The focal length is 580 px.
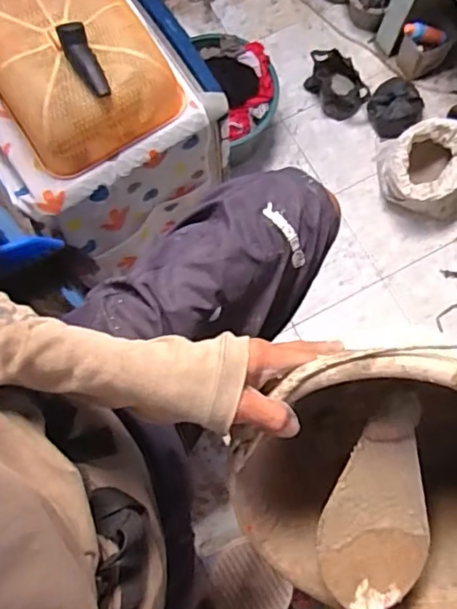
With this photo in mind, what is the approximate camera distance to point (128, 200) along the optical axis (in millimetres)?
1323

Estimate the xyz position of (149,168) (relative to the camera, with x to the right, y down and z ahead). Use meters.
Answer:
(-0.174, -0.299, 1.292)

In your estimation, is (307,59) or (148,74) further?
(307,59)

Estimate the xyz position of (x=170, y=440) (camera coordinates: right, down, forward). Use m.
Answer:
(-0.056, 0.132, 0.564)

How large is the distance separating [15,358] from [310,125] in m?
2.378

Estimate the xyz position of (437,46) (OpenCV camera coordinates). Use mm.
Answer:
(878, -1083, 2479)

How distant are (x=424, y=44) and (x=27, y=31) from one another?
1.870 m

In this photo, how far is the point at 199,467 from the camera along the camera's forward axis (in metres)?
0.883

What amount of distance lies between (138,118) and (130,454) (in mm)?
861

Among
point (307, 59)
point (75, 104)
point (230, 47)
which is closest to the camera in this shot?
point (75, 104)

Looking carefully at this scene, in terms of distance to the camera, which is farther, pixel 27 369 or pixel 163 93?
pixel 163 93

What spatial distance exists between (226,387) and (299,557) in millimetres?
203

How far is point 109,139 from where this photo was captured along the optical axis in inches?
47.09

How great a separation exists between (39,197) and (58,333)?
90.9 centimetres

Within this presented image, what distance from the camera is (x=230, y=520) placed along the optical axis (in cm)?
151.9

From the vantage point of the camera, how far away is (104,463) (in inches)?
19.57

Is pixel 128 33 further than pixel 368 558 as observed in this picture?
Yes

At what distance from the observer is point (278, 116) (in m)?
2.584

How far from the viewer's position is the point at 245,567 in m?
1.294

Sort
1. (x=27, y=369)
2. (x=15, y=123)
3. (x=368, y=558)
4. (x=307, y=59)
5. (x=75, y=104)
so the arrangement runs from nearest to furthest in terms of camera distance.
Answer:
1. (x=27, y=369)
2. (x=368, y=558)
3. (x=75, y=104)
4. (x=15, y=123)
5. (x=307, y=59)

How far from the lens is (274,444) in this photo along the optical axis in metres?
0.582

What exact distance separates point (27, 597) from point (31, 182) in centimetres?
103.8

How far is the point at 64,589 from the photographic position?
348 millimetres
